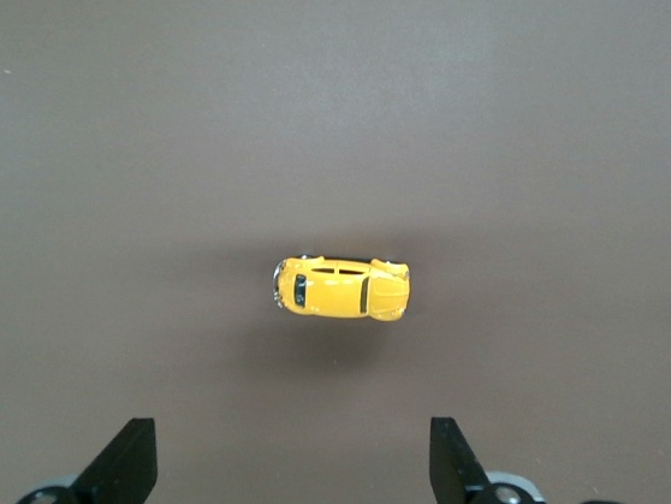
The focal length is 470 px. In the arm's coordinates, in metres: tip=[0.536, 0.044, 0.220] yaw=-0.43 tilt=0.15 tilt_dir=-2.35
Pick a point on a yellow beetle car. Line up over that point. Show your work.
Yellow beetle car: at (313, 285)
Spot straight below the gripper: (322, 273)
Error right in the picture ≈ -0.007 m
Error up in the picture ≈ -0.009 m
Picture right, in the arm's axes = (cos(yaw), sin(yaw)) = (cos(-0.43), sin(-0.43)) = (0.909, -0.417)
Picture up, in the arm's axes = (-sin(yaw), cos(yaw)) = (0.417, 0.909)
Move = error right × picture right + error up × picture up = -0.007 × (0.909, -0.417) + (-0.009) × (0.417, 0.909) = (-0.010, -0.005) m
Target = tip + move = (0.536, 0.044) + (-0.010, -0.005) = (0.526, 0.039) m
Length of the move = √((-0.010)² + (-0.005)²) = 0.011 m
Lined up to begin with (within 0.02 m)? 0.011 < 0.02, so yes
